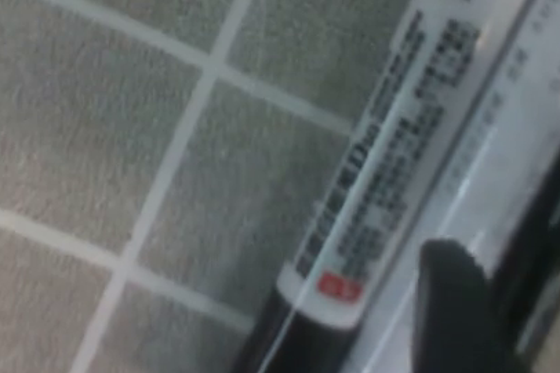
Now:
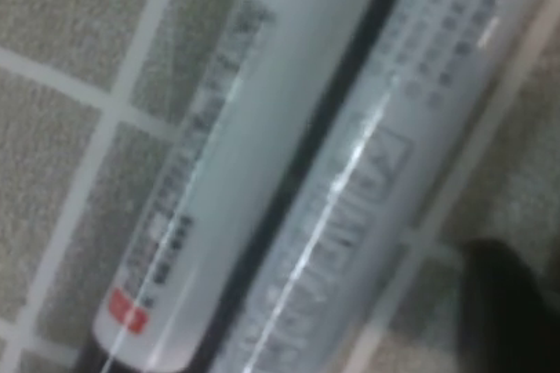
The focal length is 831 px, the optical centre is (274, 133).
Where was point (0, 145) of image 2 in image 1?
[115, 98]
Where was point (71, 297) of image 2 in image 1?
[169, 232]
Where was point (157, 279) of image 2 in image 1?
moved
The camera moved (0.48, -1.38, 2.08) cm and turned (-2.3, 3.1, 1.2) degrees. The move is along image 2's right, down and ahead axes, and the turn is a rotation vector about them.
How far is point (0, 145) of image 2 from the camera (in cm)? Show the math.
Match in image 1: (115, 98)
Lens distortion: small
With the camera's turn undone = (115, 98) rotated by (2.3, -3.1, -1.2) degrees = (66, 68)
Shift in y = 68 − 145 = -77 px
Pixels from centre = 68 − 133 = -65 px
Depth = (focal length × move down − pixels from centre × move ahead) ÷ shift = (831 × (-1.38) − (-65) × 2.08) ÷ (-77) = (-1146.78 − (-135.2)) ÷ (-77) = -1011.58 ÷ (-77) = 13.1 cm
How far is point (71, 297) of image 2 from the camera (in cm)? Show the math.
Match in image 1: (169, 232)
Lens distortion: small
With the camera's turn undone = (169, 232) rotated by (2.3, -3.1, -1.2) degrees = (125, 202)
Shift in y = 202 − 297 = -95 px
Pixels from centre = 202 − 133 = 69 px
Depth = (focal length × move down − pixels from centre × move ahead) ÷ shift = (831 × (-1.38) − 69 × 2.08) ÷ (-95) = (-1146.78 − 143.52) ÷ (-95) = -1290.3 ÷ (-95) = 13.6 cm
